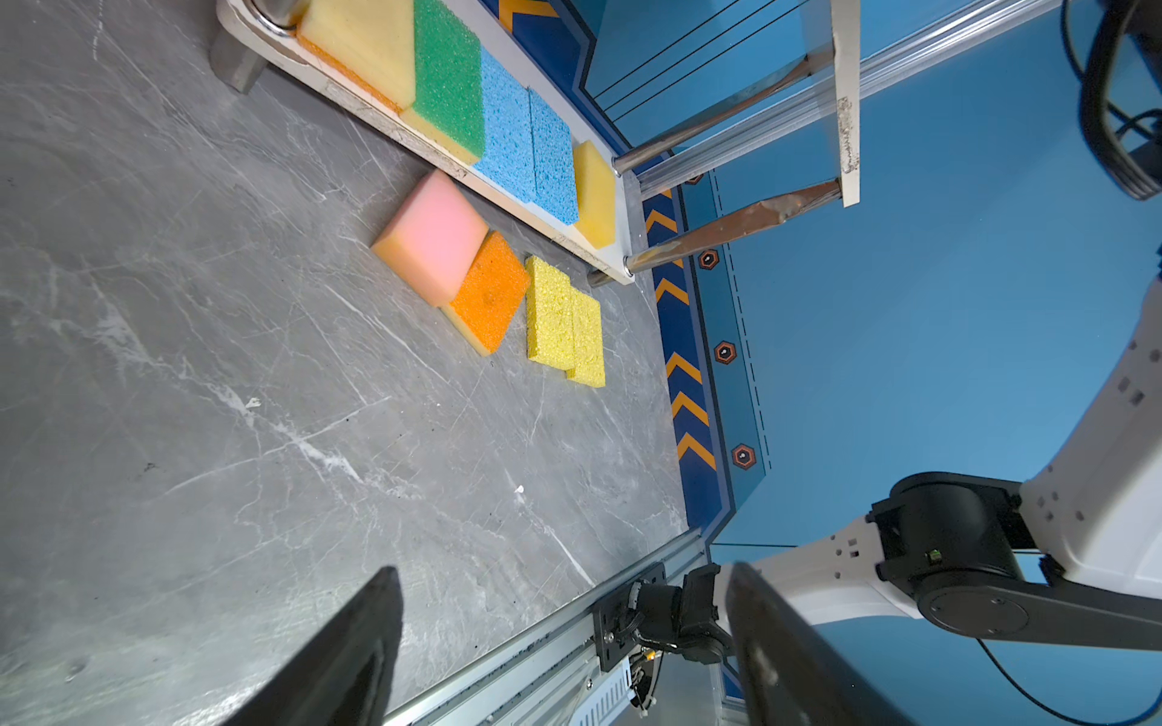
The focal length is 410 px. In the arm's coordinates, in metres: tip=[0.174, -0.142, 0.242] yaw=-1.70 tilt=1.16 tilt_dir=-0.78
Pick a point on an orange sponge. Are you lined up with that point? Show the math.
Orange sponge: at (482, 311)
Where the gripper would land if lowered vertically: (208, 550)
Offset right in the image ~ 0.161 m
Offset up in the image ~ 0.190 m
Image right, in the arm's axes = (cos(yaw), sin(yaw)) = (cos(-1.70), sin(-1.70)) = (-0.129, -0.992)
Image up, in the arm's axes = (-sin(yaw), cos(yaw)) = (0.992, -0.129)
Move = offset right * image right + offset up * image up = 0.161 * (-0.129, -0.992) + 0.190 * (0.992, -0.129) = (0.168, -0.184) m
Goal = tip + move = (0.174, -0.142) + (0.168, -0.184) = (0.342, -0.326) m
Distance to move = sqrt(0.168**2 + (-0.184)**2) = 0.249 m
Lined up (within 0.02 m)? 0.249 >= 0.02, so no
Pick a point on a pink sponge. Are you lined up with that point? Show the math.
Pink sponge: at (433, 235)
Where the gripper would land if lowered vertically: (208, 550)
Offset right in the image ~ 0.091 m
Offset up in the image ~ 0.228 m
Image right, in the arm's axes = (cos(yaw), sin(yaw)) = (cos(-1.70), sin(-1.70)) = (-0.129, -0.992)
Image up, in the arm's axes = (-sin(yaw), cos(yaw)) = (0.992, -0.129)
Move = offset right * image right + offset up * image up = 0.091 * (-0.129, -0.992) + 0.228 * (0.992, -0.129) = (0.214, -0.120) m
Goal = tip + move = (0.174, -0.142) + (0.214, -0.120) = (0.388, -0.262) m
Distance to move = sqrt(0.214**2 + (-0.120)**2) = 0.245 m
Lined up (within 0.02 m)? 0.245 >= 0.02, so no
